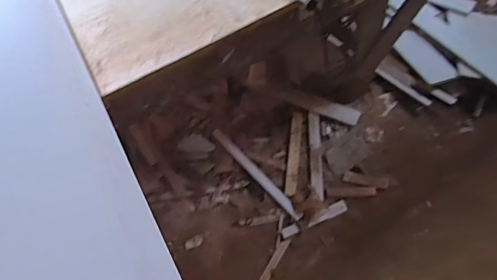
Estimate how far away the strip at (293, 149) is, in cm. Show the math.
Opposite edges: (298, 112), (289, 197)
Real size ~ 35.3 cm
Apparent size = sqrt((298 - 289)**2 + (197 - 112)**2) = 85 px
Focal length ~ 420 px
Distance = focal length * real size / apparent size = 420 * 35.3 / 85 = 174.4 cm
